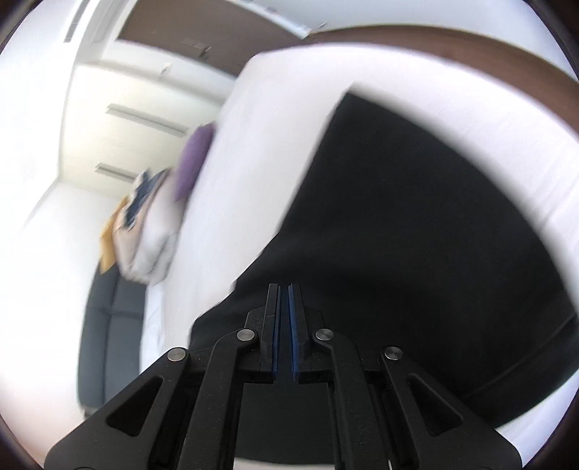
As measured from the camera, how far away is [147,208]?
1076mm

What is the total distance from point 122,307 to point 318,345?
6.551 ft

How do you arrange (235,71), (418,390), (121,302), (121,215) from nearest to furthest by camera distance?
(418,390), (121,215), (121,302), (235,71)

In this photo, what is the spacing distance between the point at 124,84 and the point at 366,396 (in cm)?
267.1

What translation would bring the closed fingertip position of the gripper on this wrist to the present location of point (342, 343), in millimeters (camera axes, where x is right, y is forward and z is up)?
(20, -55, -4)

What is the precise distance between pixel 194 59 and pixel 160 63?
1.421ft

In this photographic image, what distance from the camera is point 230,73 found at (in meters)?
2.065

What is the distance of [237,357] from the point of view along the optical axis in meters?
0.069

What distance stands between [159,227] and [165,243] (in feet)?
0.384

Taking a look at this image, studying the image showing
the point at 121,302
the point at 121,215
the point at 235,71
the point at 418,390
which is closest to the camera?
the point at 418,390

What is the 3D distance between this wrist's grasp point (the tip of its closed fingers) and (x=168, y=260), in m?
1.265

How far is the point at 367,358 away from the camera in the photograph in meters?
0.069

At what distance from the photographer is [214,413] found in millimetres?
43

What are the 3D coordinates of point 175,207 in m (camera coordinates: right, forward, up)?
(-0.597, 1.100, 0.152)

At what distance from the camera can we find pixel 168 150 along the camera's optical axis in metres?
2.106

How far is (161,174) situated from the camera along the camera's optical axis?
1.238 metres

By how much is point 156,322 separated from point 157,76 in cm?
258.4

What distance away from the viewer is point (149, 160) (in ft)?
6.889

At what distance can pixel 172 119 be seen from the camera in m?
1.876

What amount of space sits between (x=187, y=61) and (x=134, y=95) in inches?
29.87

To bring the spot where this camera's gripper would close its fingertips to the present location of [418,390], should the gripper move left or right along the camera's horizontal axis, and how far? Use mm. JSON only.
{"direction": "right", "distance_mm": 44}

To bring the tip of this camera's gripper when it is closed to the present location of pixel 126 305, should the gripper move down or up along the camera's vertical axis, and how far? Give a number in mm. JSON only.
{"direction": "down", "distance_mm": 552}

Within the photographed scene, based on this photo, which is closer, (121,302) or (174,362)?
(174,362)

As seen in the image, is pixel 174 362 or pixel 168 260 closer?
pixel 174 362

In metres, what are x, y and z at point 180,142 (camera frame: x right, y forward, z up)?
(-1.141, 2.084, 1.008)

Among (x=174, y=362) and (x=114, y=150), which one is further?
(x=114, y=150)

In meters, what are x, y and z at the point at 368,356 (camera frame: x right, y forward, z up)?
(0.031, 0.070, -0.046)
